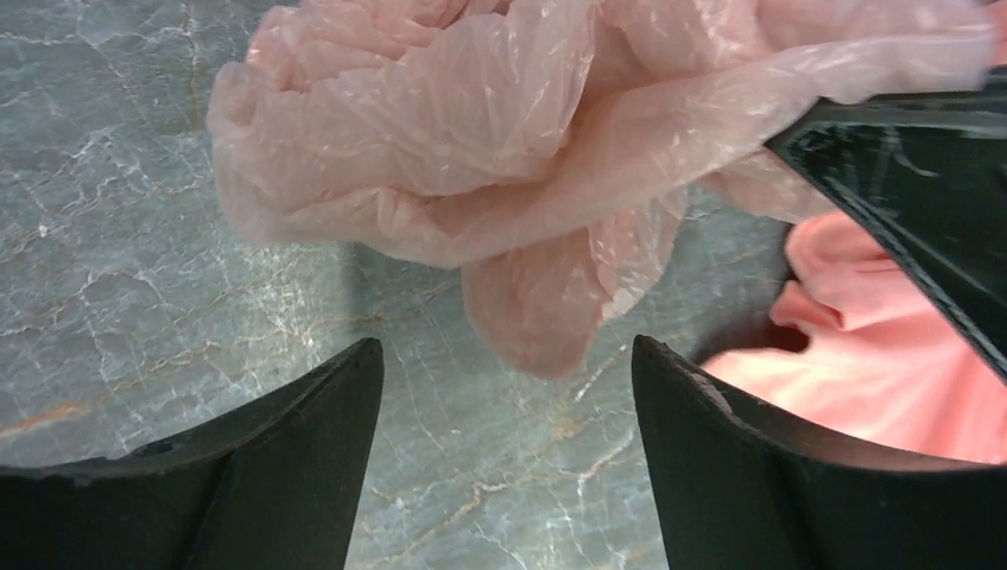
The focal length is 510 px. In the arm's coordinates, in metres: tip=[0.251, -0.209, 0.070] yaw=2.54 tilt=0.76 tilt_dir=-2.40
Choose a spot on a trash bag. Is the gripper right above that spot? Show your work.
Trash bag: at (483, 135)
Where the gripper would land: (504, 350)
Offset right in the image ≈ -0.010 m
Offset up in the image ≈ 0.055 m
Image right, in the arm's axes = (cos(yaw), sin(yaw)) = (cos(2.54), sin(2.54)) = (-0.824, 0.566)
Image up, in the arm's axes = (-sin(yaw), cos(yaw)) = (-0.566, -0.824)
Move = offset right × image right + offset up × image up = -0.010 × (-0.824, 0.566) + 0.055 × (-0.566, -0.824) = (-0.023, -0.051) m
Target = tip + move = (0.251, -0.209) + (-0.023, -0.051) = (0.228, -0.260) m
Distance to move = √((-0.023)² + (-0.051)²) = 0.056 m
Lined up (within 0.02 m)? 0.056 ≥ 0.02, so no
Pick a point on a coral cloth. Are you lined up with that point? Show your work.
Coral cloth: at (890, 380)
Where the gripper would land: (504, 350)
Offset right in the image ≈ 0.208 m
Offset up in the image ≈ -0.045 m
Image right, in the arm's axes = (cos(yaw), sin(yaw)) = (cos(2.54), sin(2.54)) = (-0.824, 0.566)
Image up, in the arm's axes = (-sin(yaw), cos(yaw)) = (-0.566, -0.824)
Move = offset right × image right + offset up × image up = 0.208 × (-0.824, 0.566) + (-0.045) × (-0.566, -0.824) = (-0.146, 0.155) m
Target = tip + move = (0.251, -0.209) + (-0.146, 0.155) = (0.105, -0.054) m
Distance to move = √((-0.146)² + 0.155²) = 0.213 m
Lined up (within 0.02 m)? 0.213 ≥ 0.02, so no
